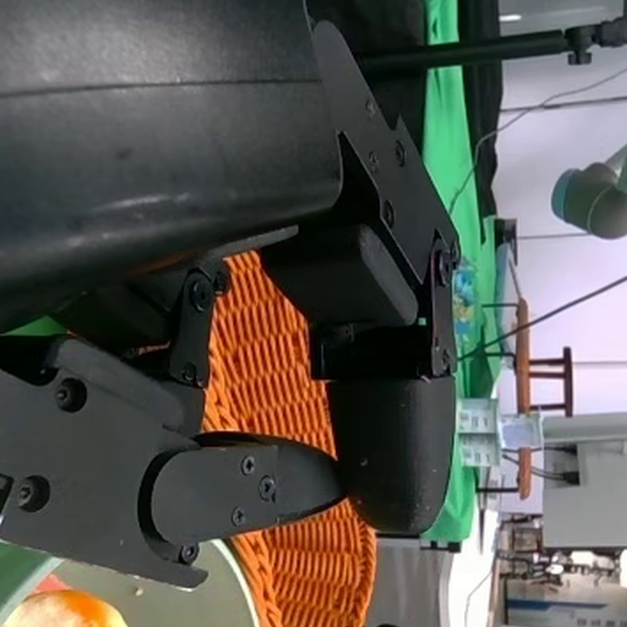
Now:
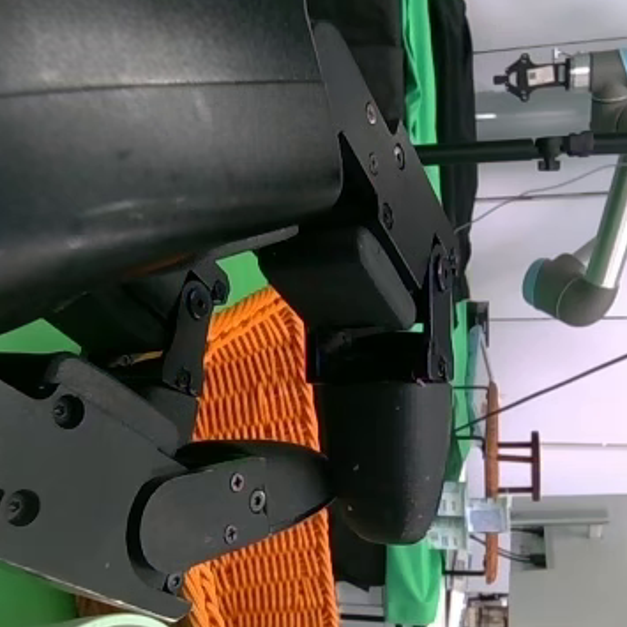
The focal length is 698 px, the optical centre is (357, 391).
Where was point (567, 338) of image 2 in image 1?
[600, 249]
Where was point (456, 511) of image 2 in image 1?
[488, 427]
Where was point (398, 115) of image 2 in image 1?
[417, 14]
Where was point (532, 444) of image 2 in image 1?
[564, 360]
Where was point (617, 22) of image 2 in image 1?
out of view
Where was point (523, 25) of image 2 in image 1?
out of view
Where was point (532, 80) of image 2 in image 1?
out of view
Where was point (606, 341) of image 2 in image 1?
out of view
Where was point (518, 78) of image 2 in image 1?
out of view
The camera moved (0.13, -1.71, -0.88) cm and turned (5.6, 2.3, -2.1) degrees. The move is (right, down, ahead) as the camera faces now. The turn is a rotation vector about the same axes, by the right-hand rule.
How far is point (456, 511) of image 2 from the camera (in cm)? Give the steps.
Same point in image 1: (488, 427)
Lens distortion: small
With the camera's turn undone = (488, 427) rotated by (-5.6, -2.3, 2.1) degrees = (458, 500)
Parallax in y = 500 - 511 = -11 px
Pixels from centre = 500 - 391 = 109 px
Depth = (focal length * move down - pixels from centre * move ahead) / parallax = (698 * (-1.71) - 109 * (-0.88)) / (-11) = (-1193.58 - (-95.92)) / (-11) = -1097.66 / (-11) = 99.8 cm
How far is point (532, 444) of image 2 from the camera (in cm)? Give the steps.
Same point in image 1: (564, 360)
Lens distortion: small
With the camera's turn undone = (564, 360) rotated by (-5.6, -2.3, 2.1) degrees = (534, 435)
Parallax in y = 435 - 444 = -9 px, too small to triangulate
Depth by eye: about 119.7 cm
